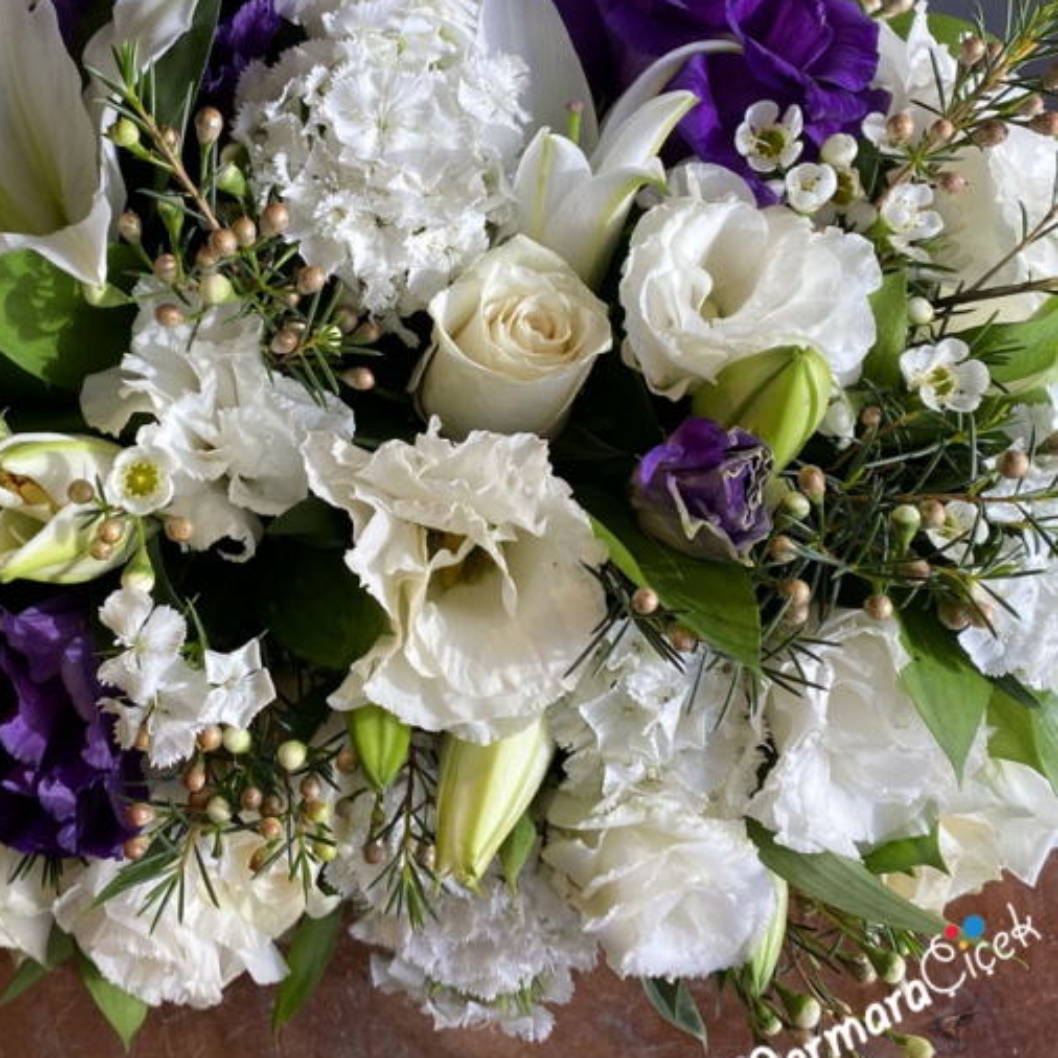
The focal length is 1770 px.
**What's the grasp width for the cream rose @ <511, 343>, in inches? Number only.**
1.9

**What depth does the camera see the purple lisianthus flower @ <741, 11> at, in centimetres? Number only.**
42.4

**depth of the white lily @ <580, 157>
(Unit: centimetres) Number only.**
40.8

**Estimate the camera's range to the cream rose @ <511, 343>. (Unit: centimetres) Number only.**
39.5

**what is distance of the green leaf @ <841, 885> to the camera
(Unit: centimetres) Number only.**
43.4

